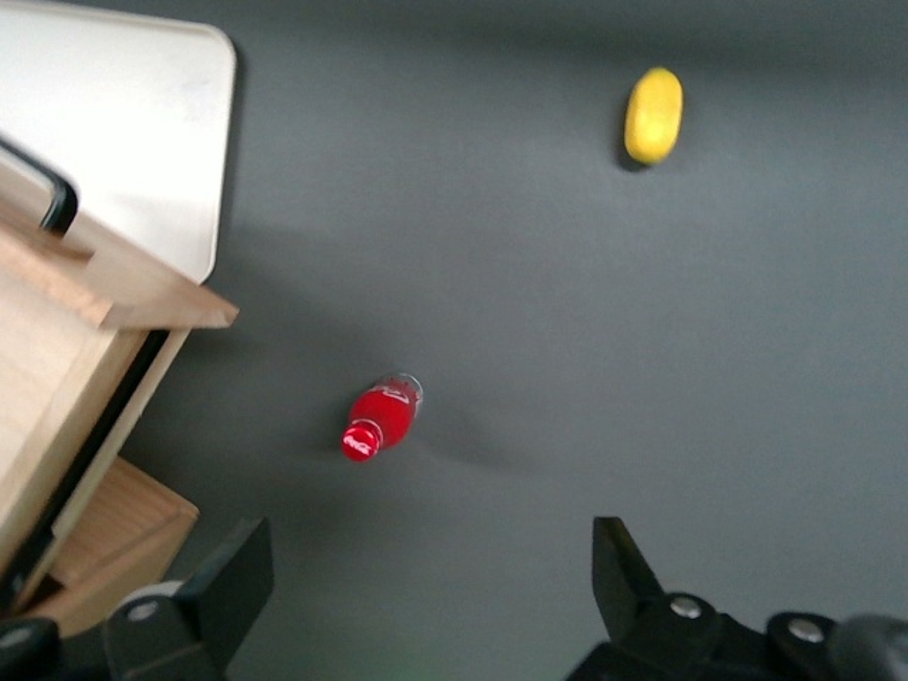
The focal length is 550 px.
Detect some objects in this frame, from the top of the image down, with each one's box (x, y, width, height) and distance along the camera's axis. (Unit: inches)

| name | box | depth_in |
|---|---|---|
| white tray | [0, 0, 236, 282] | 22.5 |
| yellow oval object | [624, 67, 58, 98] | 20.0 |
| wooden cabinet | [0, 199, 237, 414] | 14.8 |
| red bottle | [342, 373, 81, 88] | 17.9 |

